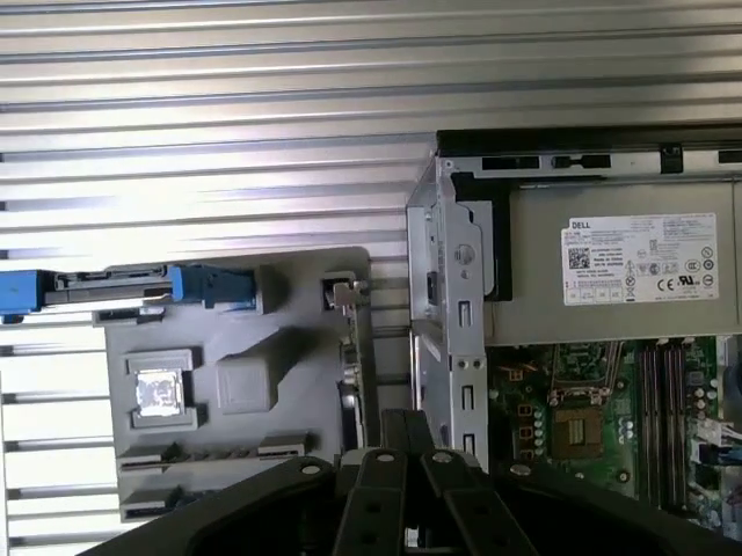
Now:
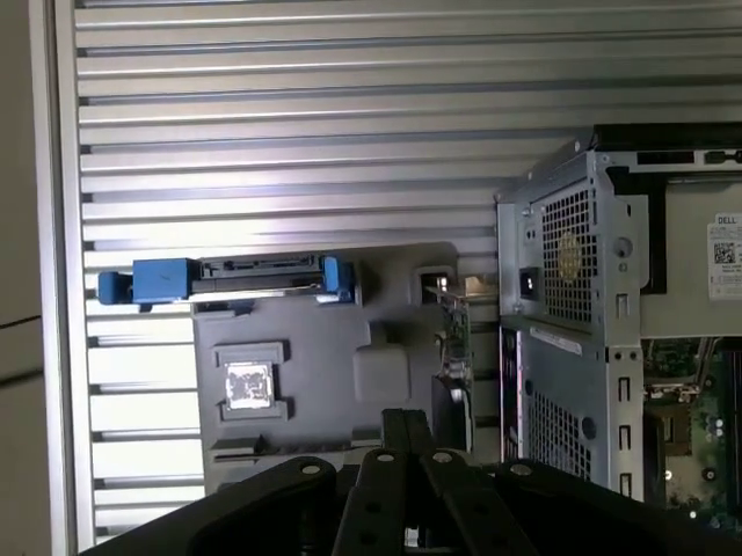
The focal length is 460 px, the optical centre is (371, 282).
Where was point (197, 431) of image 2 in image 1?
[110, 439]
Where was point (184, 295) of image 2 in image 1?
[35, 307]
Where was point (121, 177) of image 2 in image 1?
[32, 186]
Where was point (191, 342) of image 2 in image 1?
[103, 349]
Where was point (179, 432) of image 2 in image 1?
[92, 440]
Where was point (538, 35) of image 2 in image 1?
[447, 38]
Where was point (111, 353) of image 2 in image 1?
[26, 362]
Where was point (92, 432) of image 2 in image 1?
[5, 442]
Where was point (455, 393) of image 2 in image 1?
[347, 399]
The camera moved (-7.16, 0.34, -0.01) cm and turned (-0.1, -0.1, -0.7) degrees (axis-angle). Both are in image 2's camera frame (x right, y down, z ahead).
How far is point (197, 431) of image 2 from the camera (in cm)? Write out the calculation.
Match in image 1: (110, 439)
Lens distortion: small
With the camera's turn undone = (110, 439) rotated by (0.1, 0.1, 0.7) degrees = (109, 435)
Shift in x = 109 - 197 = -88 px
Pixels from centre = 109 - 371 = -262 px
Depth = (focal length × move right - pixels from centre × move ahead) / shift = (460 × (-7.16) - (-262) × (-0.01)) / (-88) = (-3293.6 - 2.62) / (-88) = -3296.22 / (-88) = 37.5 cm
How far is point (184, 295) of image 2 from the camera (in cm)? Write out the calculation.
Match in image 1: (35, 307)
Lens distortion: small
With the camera's turn undone = (35, 307) rotated by (0.1, 0.1, 0.7) degrees = (36, 302)
Shift in x = 36 - 184 = -148 px
Pixels from centre = 36 - 371 = -335 px
Depth = (focal length × move right - pixels from centre × move ahead) / shift = (460 × (-7.16) - (-335) × (-0.01)) / (-148) = (-3293.6 - 3.35) / (-148) = -3296.95 / (-148) = 22.3 cm
